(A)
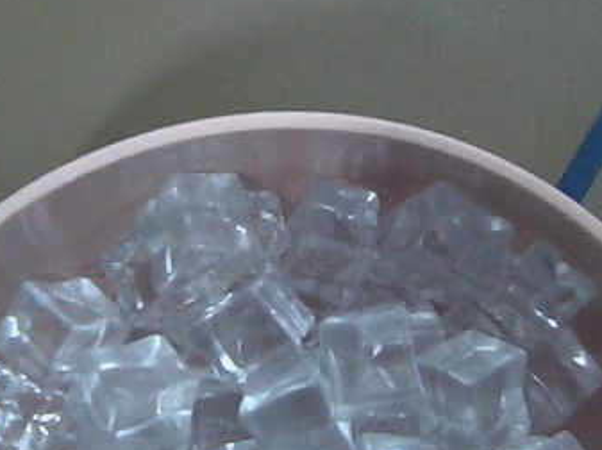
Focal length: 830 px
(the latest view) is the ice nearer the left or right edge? left
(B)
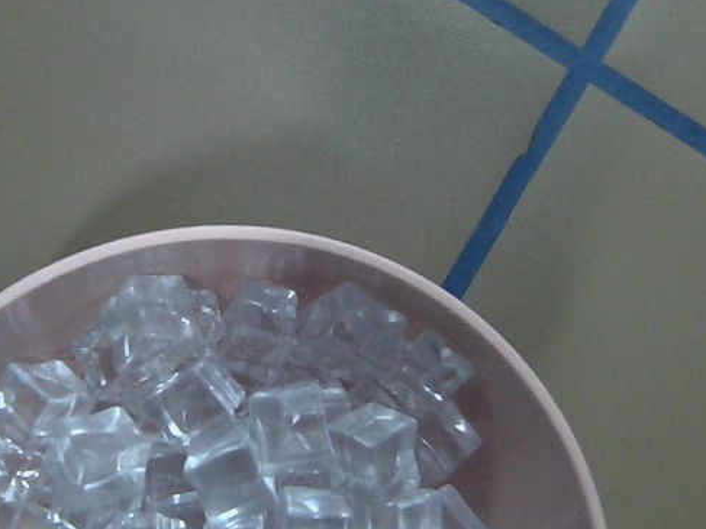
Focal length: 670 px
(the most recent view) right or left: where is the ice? left
